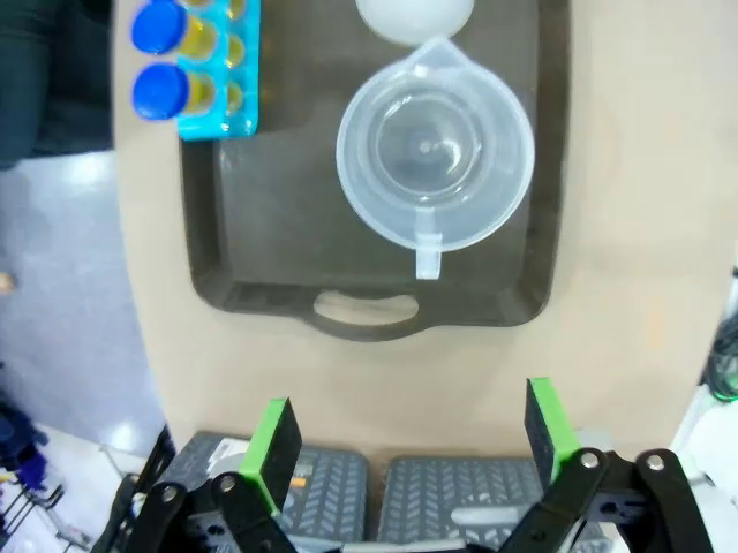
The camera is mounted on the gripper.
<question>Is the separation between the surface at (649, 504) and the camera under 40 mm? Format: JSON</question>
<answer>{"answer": false}</answer>
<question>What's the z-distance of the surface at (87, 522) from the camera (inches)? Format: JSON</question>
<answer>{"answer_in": 85.2}</answer>
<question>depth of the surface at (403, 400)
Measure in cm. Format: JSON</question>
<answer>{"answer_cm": 38.5}</answer>
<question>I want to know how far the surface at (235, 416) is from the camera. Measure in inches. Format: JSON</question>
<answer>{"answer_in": 16.3}</answer>
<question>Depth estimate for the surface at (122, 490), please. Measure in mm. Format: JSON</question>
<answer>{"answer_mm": 1724}</answer>
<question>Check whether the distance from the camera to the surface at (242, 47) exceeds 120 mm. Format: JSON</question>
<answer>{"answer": true}</answer>
